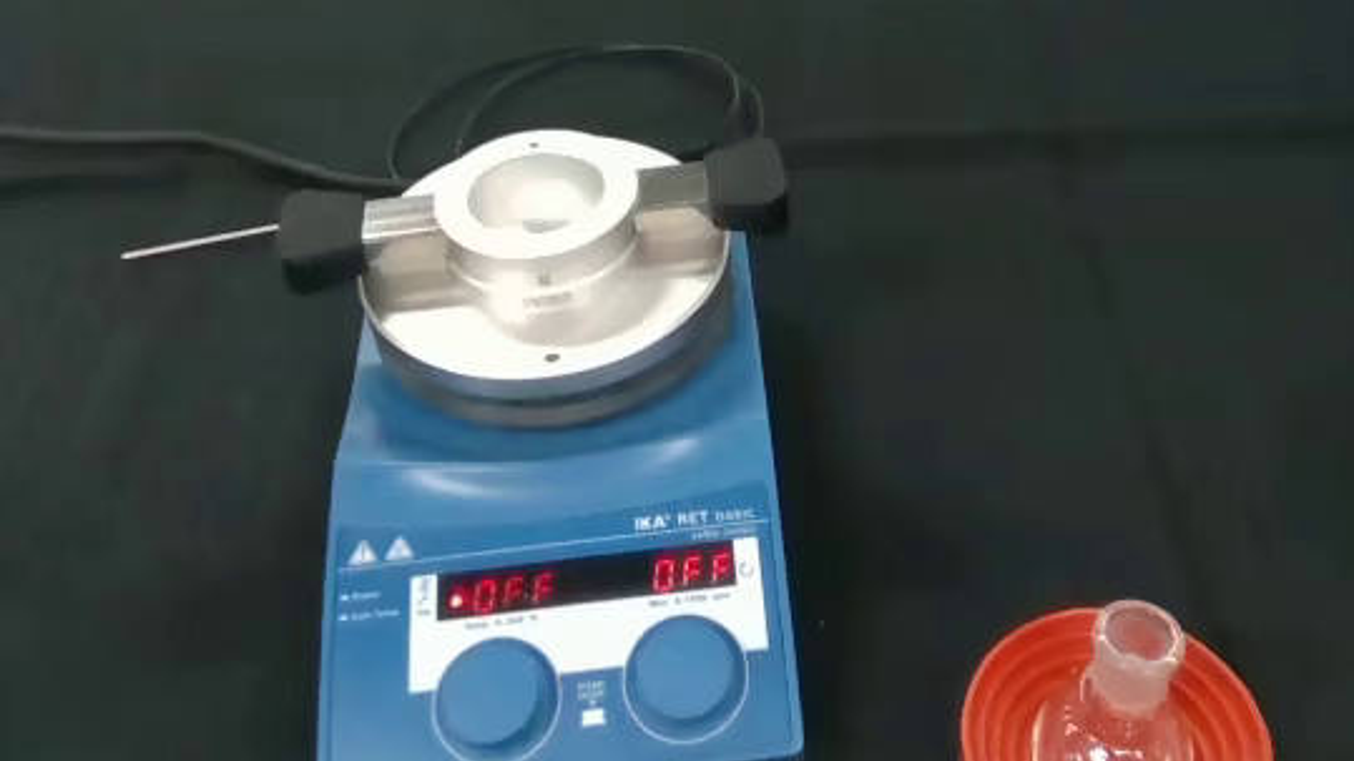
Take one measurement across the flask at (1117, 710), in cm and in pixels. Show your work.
Real span ≈ 4.2 cm
Edge pixels: (1041, 710), (1176, 710)
Span in the image = 1176 - 1041 = 135 px
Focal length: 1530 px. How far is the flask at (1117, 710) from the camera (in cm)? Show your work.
Distance from the camera = focal length · real span / span in the image = 1530 · 4.2 / 135 = 47.6 cm
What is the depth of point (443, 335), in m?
0.56
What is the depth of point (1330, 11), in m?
0.88
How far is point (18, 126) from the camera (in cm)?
81.0
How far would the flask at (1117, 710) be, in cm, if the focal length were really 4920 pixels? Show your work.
Distance from the camera = focal length · real span / span in the image = 4920 · 4.2 / 135 = 153.1 cm
